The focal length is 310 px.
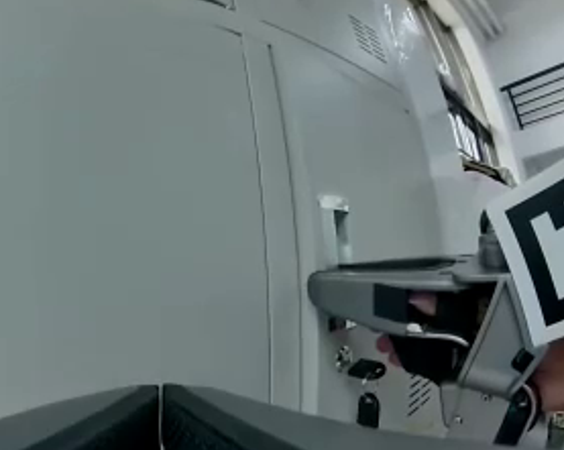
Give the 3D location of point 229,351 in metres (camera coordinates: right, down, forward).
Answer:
(-0.030, 0.082, 0.191)

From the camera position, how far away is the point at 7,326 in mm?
102

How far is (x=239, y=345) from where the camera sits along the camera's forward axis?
0.648ft

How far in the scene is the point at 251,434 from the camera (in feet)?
0.242

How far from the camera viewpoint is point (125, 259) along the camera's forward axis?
5.97 inches

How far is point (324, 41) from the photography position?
0.347 metres

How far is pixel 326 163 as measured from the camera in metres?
0.291

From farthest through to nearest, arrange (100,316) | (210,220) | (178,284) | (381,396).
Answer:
(381,396)
(210,220)
(178,284)
(100,316)

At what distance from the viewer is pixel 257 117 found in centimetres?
24.3

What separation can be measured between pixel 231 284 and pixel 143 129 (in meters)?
0.115

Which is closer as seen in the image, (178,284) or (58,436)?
(58,436)

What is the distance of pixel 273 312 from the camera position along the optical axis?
0.730 ft

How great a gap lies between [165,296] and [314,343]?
0.132 m

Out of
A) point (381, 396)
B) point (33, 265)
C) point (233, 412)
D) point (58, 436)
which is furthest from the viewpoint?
point (381, 396)

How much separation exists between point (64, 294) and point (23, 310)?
0.89 inches

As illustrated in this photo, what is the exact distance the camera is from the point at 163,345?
16.0cm

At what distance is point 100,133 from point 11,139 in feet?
0.170

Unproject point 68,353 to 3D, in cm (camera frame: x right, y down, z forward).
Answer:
(-10.2, 6.7, 12.1)

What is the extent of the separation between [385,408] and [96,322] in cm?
30.1

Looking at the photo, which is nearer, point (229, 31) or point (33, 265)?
point (33, 265)

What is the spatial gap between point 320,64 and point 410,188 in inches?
7.21

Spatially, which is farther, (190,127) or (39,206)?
(190,127)

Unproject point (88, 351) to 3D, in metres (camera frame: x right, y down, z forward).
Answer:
(-0.095, 0.067, 0.129)
